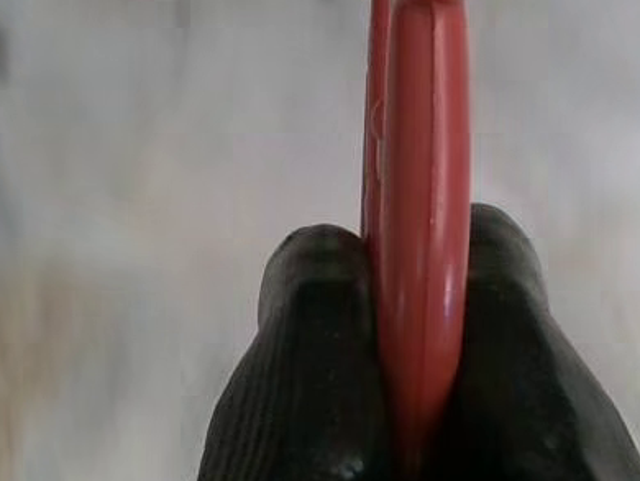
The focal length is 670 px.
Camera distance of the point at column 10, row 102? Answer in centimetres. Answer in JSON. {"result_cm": 81.8}
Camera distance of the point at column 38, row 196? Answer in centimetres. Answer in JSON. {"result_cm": 79.4}
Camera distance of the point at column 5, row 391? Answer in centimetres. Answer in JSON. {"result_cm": 74.0}
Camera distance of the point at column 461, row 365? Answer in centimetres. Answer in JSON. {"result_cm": 6.2}
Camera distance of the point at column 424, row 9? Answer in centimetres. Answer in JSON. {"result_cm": 6.1}
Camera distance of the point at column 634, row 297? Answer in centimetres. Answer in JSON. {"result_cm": 66.3}
